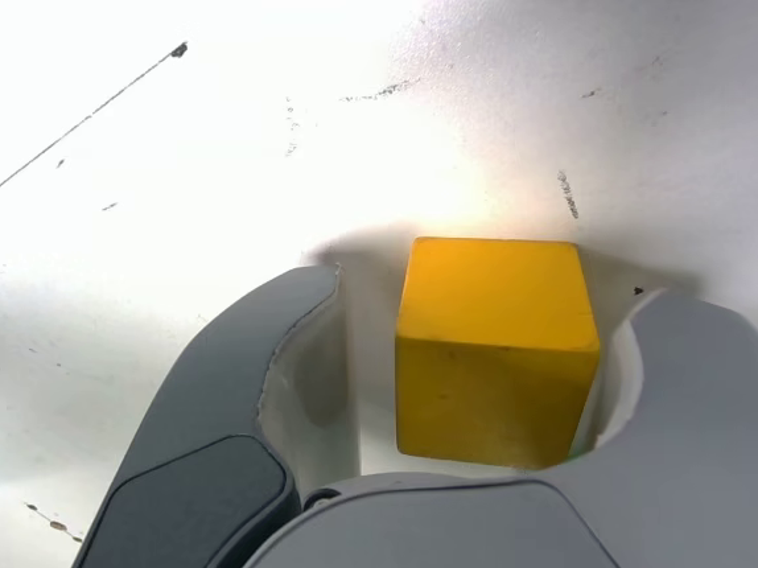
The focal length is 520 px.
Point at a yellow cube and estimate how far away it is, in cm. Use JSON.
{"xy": [497, 337], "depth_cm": 10.1}
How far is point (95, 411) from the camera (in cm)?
22.1
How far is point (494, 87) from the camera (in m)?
0.11
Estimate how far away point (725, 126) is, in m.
0.10
